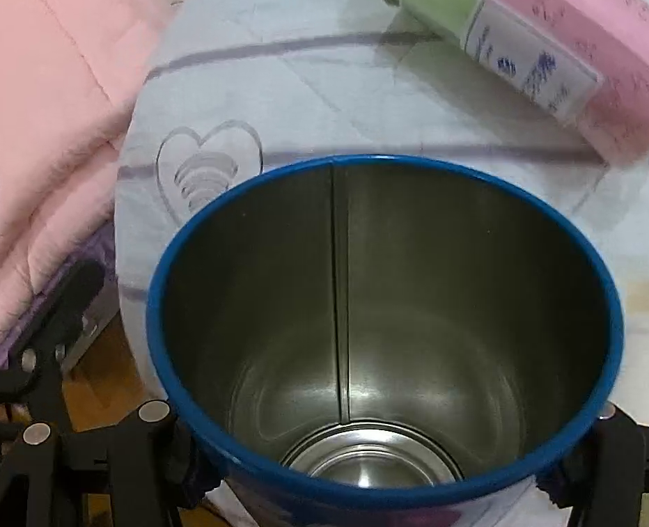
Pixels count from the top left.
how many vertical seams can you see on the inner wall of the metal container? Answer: There is one vertical seam visible.
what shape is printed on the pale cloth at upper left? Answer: It's a heart outline.
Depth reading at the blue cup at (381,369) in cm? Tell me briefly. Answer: Roughly 13.7 centimetres from the viewpoint.
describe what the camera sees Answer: A blue-rimmed metal container, empty inside, is close to the camera near black gripper parts, with a pale patterned cloth, a pink and green package and pink quilted fabric around it.
